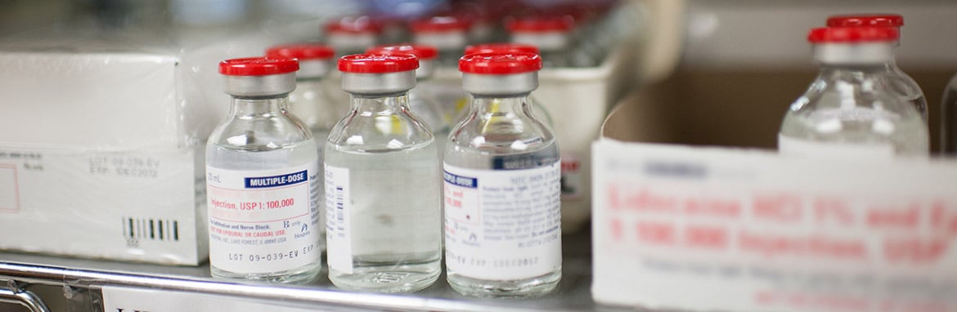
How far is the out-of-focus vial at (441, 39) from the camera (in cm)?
44.5
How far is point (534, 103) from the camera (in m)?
0.396
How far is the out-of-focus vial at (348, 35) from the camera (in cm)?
45.3
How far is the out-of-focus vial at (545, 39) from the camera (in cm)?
44.0
